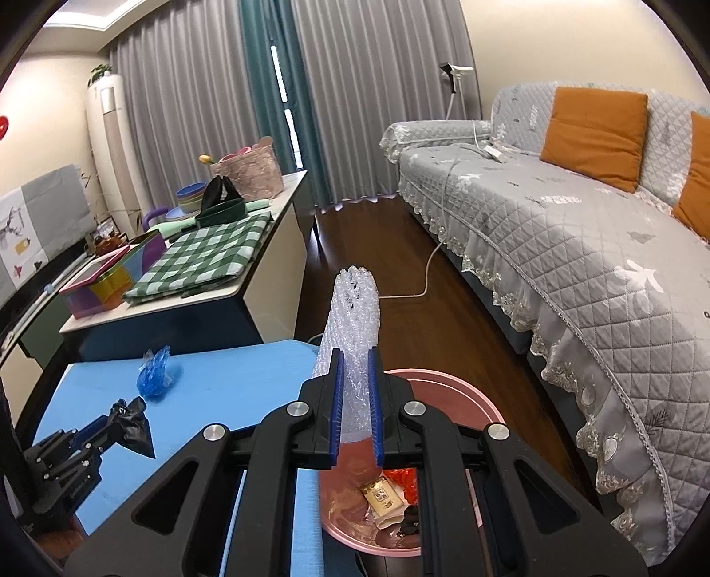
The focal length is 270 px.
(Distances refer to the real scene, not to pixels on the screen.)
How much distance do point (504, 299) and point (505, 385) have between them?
0.217 meters

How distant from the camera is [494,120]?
131.8 centimetres

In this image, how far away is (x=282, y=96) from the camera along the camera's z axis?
1.624 metres

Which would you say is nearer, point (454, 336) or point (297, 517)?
point (297, 517)

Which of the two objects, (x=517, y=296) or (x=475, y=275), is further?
(x=475, y=275)

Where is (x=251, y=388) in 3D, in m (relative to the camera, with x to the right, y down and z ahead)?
(-0.138, 0.129, 0.331)

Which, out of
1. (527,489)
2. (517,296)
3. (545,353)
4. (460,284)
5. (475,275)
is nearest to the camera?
(527,489)

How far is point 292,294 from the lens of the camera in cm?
67.1

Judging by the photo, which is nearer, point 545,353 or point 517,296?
point 545,353

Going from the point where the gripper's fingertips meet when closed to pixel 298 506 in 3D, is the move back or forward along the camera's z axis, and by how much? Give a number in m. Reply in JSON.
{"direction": "forward", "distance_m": 0.066}

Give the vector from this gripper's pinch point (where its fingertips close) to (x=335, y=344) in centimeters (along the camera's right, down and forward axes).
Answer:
(-1.0, -1.1, 0.3)

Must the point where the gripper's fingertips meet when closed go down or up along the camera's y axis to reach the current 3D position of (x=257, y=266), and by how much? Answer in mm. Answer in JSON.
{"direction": "up", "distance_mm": 79}

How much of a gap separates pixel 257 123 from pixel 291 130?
0.275 meters

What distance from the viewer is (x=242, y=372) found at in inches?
13.98

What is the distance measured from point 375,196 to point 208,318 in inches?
77.74

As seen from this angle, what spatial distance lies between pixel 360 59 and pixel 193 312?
212.0cm

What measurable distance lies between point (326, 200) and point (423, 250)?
1.134 meters

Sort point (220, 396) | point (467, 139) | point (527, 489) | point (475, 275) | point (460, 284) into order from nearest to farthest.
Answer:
1. point (527, 489)
2. point (220, 396)
3. point (475, 275)
4. point (460, 284)
5. point (467, 139)

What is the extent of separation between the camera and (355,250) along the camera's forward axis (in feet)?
4.416

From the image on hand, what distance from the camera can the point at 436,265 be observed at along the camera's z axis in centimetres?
109.6

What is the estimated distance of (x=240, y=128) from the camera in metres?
1.692

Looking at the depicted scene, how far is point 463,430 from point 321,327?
0.833 metres

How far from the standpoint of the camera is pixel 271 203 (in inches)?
30.22

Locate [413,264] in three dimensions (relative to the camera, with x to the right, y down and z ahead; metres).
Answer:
(0.249, -0.114, 1.132)

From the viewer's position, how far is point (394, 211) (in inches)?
69.77

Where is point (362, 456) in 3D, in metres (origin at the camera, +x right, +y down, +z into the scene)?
(0.014, 0.283, 0.407)

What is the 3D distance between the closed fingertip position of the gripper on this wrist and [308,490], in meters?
0.182
